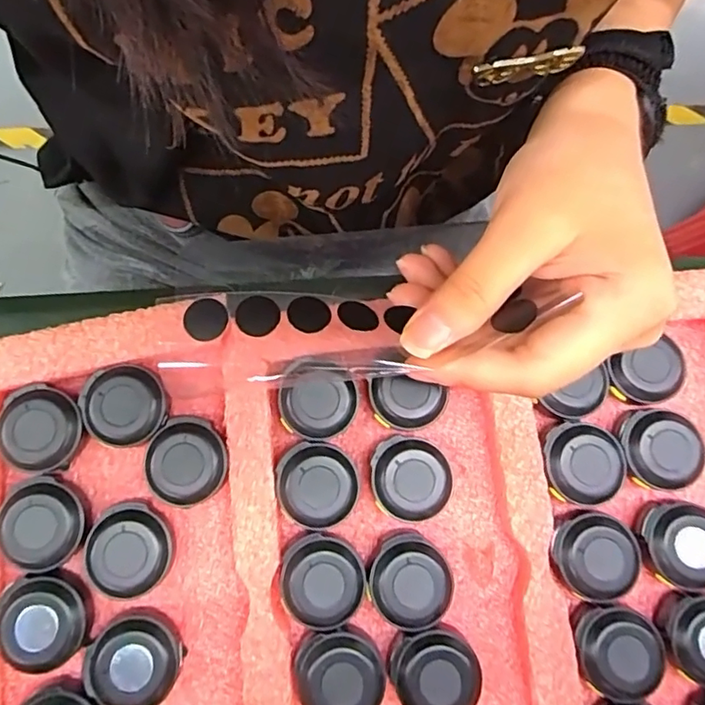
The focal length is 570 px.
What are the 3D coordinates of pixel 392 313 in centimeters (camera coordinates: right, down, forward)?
(1.3, -1.3, 18.3)

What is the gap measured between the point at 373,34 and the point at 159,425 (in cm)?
14.7

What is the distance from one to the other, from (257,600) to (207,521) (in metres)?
0.032

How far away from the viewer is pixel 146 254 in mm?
390

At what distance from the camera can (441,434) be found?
0.725 ft

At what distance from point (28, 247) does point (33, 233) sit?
28 mm

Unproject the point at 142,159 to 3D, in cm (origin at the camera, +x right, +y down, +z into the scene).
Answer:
(-9.5, -8.8, 24.4)

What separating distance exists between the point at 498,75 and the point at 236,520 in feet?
0.581

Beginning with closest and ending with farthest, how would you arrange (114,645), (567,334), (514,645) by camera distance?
1. (567,334)
2. (114,645)
3. (514,645)

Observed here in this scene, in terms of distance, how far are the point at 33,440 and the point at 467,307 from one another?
15.3 centimetres

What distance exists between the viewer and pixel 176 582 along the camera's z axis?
0.206 m

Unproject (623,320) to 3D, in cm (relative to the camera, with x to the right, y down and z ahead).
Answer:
(7.4, -0.9, 16.1)

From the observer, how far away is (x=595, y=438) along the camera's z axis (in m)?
0.216

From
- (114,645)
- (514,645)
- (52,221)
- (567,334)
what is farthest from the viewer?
(52,221)

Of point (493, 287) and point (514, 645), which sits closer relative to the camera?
point (493, 287)

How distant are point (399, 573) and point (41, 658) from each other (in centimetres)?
12.0

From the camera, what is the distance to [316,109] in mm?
183

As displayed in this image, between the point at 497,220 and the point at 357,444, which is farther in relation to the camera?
the point at 357,444

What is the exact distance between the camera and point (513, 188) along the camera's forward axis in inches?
6.68

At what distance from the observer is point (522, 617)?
0.213 m

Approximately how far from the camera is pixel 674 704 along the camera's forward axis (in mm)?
220

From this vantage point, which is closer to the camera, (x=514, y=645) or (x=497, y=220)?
(x=497, y=220)

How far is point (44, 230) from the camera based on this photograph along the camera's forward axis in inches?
39.21
